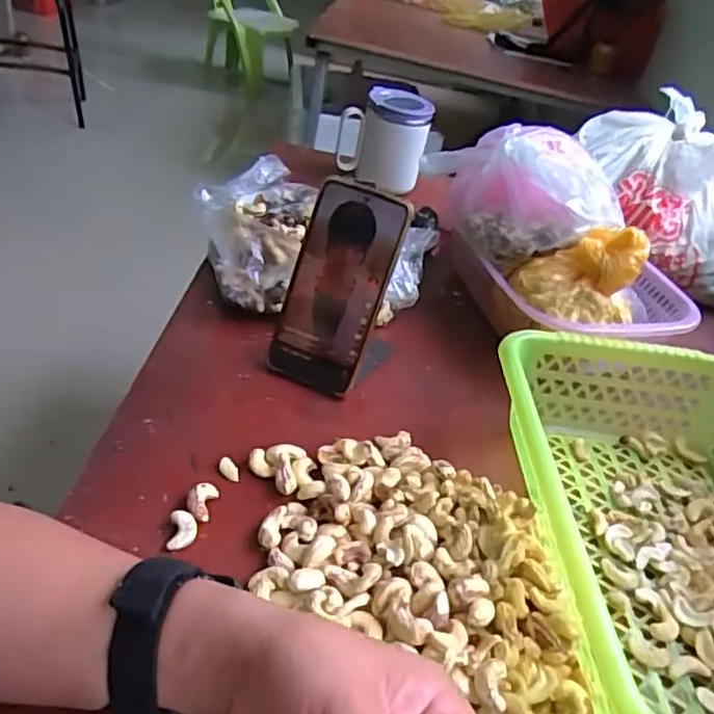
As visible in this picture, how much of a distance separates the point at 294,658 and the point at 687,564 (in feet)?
1.092

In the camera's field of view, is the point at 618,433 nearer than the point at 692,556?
No

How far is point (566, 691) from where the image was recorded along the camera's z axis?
1.128 feet

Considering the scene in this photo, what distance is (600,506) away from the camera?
49.3 cm

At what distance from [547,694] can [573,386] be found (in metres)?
0.271

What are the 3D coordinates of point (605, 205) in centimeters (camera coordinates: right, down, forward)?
(24.2, -14.8, 62.2)

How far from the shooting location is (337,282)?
0.522m

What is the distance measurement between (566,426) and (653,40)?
2000mm

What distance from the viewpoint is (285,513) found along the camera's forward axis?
42.3 centimetres

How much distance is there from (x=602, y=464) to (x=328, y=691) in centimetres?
37.8

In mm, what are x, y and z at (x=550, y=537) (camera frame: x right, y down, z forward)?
(131, 123, 433)

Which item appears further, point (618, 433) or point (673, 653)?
point (618, 433)

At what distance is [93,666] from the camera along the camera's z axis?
0.889 feet

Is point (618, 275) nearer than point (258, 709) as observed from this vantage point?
No

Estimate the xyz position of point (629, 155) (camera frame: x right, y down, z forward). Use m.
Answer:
(0.342, -0.253, 0.803)

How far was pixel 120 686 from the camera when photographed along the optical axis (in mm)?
268

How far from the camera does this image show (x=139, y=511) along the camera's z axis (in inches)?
16.41

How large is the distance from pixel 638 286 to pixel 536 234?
0.122 metres

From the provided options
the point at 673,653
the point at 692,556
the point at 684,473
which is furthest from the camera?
the point at 684,473

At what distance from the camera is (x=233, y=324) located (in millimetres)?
597

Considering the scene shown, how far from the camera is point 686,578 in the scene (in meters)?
0.438

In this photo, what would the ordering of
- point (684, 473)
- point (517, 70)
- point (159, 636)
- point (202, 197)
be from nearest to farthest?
point (159, 636), point (684, 473), point (202, 197), point (517, 70)

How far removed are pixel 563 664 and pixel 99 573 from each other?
261 mm
